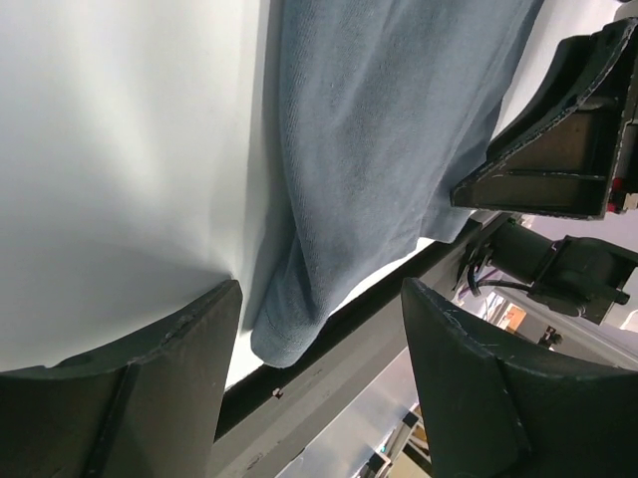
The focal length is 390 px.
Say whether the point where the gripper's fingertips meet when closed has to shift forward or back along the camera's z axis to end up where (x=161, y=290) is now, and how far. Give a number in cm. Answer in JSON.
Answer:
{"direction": "back", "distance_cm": 2.5}

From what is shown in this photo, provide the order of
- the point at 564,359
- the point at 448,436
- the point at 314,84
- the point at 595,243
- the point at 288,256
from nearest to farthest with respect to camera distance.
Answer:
the point at 564,359
the point at 448,436
the point at 314,84
the point at 288,256
the point at 595,243

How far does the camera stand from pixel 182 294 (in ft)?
0.432

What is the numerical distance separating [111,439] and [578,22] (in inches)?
17.01

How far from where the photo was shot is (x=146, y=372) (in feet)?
0.235

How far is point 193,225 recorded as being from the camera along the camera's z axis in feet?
0.396

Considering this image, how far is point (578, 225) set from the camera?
715 millimetres

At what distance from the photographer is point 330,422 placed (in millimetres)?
348

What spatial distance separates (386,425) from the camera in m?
0.661

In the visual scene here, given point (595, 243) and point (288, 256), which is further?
point (595, 243)

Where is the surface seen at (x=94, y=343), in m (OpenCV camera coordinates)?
(-0.067, 0.031, 0.114)

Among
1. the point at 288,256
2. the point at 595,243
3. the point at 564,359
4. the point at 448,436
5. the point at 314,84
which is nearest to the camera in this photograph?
the point at 564,359

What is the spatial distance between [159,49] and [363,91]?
0.074m

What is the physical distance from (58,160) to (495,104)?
0.765ft

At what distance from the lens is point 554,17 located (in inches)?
11.12

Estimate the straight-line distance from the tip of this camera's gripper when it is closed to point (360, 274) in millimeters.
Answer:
46

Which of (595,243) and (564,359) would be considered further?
(595,243)

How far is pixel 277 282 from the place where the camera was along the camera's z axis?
16.2 centimetres

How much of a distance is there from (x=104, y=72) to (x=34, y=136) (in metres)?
0.019

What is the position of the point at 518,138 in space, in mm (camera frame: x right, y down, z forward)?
(109, -55, 213)

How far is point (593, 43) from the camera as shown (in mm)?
204

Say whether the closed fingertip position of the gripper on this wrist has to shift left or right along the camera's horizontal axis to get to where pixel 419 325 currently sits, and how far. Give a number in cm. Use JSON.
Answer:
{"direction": "right", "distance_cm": 3.2}

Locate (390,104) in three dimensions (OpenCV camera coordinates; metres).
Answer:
(0.028, -0.055, 0.156)

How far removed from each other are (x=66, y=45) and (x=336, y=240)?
0.359 ft

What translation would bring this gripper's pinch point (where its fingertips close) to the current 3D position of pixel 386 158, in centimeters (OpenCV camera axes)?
(3.0, -5.3, 2.3)

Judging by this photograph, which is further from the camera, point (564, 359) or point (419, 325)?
point (419, 325)

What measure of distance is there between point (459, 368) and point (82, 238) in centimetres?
9.5
